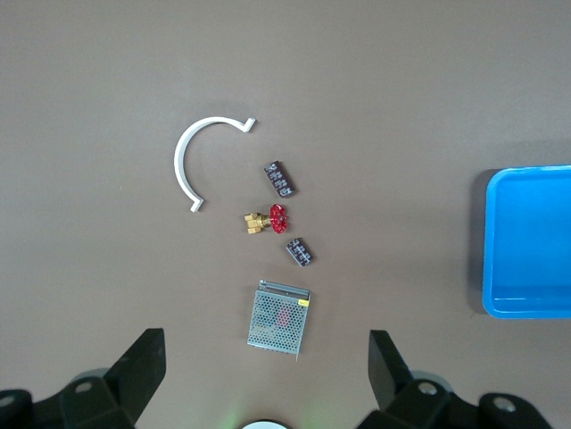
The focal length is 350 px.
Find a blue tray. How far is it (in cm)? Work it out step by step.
Pixel: (528, 200)
Edges: (526, 167), (526, 317)
Size in pixels = 317 - 167 = 150 px
Actual size ≈ 26.1 cm
Distance from the camera = focal length * actual size / size in pixels = 350 * 26.1 / 150 = 60.9 cm
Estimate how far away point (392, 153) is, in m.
0.60
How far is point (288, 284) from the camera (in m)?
0.66
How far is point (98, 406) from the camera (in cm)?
9.4
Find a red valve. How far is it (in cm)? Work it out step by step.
Pixel: (278, 218)
Edges: (276, 204), (280, 233)
Size in pixels = sqrt((280 - 276)^2 + (233 - 204)^2) = 29 px
Actual size ≈ 5.2 cm
Distance from the camera = focal length * actual size / size in pixels = 350 * 5.2 / 29 = 62.8 cm
